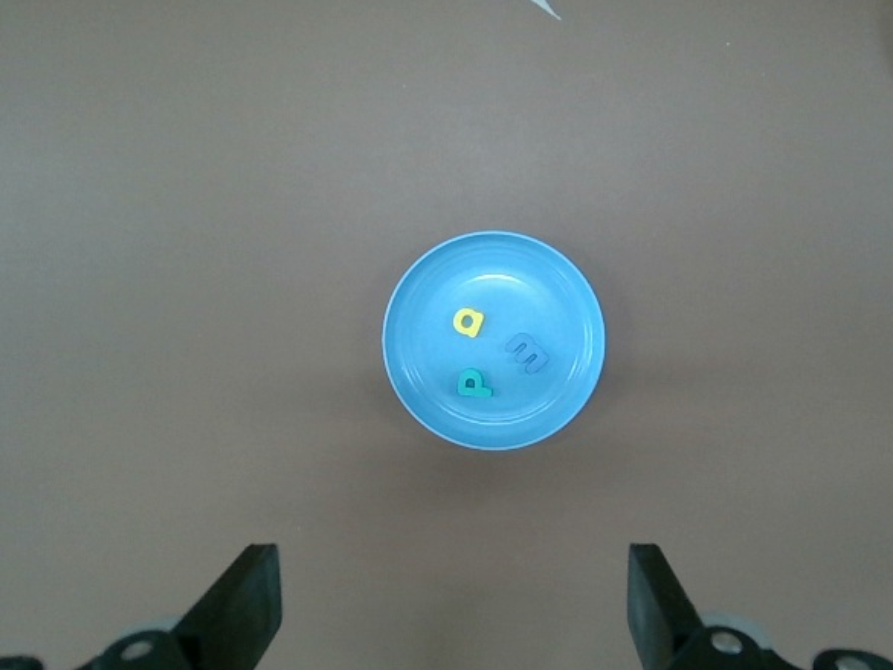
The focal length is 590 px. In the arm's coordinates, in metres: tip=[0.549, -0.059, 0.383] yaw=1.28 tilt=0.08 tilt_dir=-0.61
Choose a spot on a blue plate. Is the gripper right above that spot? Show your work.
Blue plate: at (493, 322)
Going straight down, the gripper lands at: (493, 330)
Gap right in the picture ~ 0.001 m
Gap up in the picture ~ 0.008 m
Picture right, in the arm's axes = (cos(yaw), sin(yaw)) = (cos(1.28), sin(1.28)) = (0.287, 0.958)
Picture up, in the arm's axes = (-sin(yaw), cos(yaw)) = (-0.958, 0.287)
Move = gap right * picture right + gap up * picture up = 0.001 * (0.287, 0.958) + 0.008 * (-0.958, 0.287) = (-0.007, 0.003) m
Target = tip + move = (0.549, -0.059) + (-0.007, 0.003) = (0.542, -0.056) m
Distance to move = sqrt((-0.007)**2 + 0.003**2) = 0.008 m
Lined up (within 0.02 m)? 0.008 < 0.02, so yes
